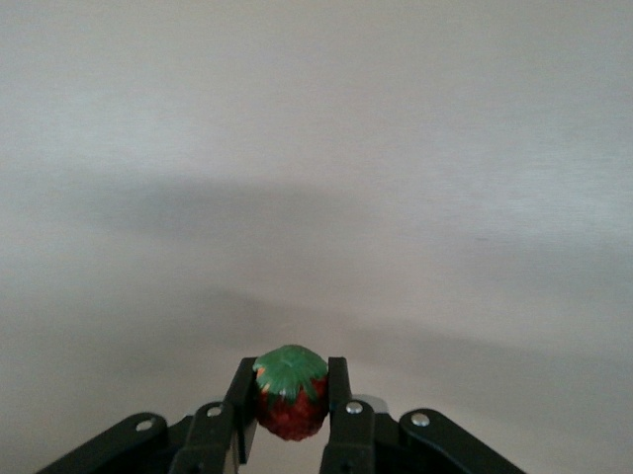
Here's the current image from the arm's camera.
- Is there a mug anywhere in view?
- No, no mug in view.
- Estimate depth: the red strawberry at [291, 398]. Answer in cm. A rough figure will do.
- approximately 13cm
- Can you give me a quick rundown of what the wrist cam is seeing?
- A black two-finger gripper comes in from the bottom of the frame with a red strawberry between its fingers. Behind it is a plain, pale grey surface with soft shadows and nothing else on it.
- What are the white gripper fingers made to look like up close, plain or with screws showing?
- They're black, not white, with screws showing.
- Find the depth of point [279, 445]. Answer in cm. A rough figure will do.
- approximately 24cm
